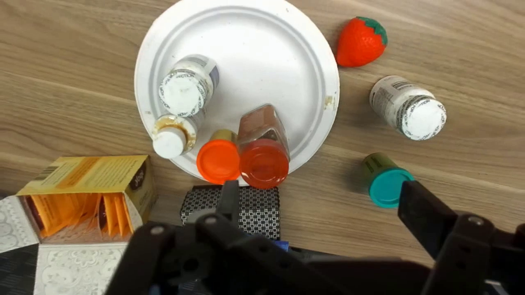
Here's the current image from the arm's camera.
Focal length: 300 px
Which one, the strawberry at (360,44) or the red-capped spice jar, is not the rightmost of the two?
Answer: The red-capped spice jar.
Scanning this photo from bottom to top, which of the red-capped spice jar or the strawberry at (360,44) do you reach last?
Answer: The strawberry.
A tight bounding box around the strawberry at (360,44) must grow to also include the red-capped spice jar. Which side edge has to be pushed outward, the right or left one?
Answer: Left.
